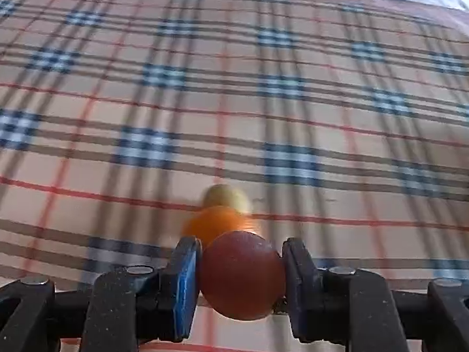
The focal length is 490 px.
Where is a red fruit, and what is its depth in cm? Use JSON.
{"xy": [241, 267], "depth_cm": 13.4}
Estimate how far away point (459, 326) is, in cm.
7.5
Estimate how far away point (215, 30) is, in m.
0.49
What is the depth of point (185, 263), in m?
0.12
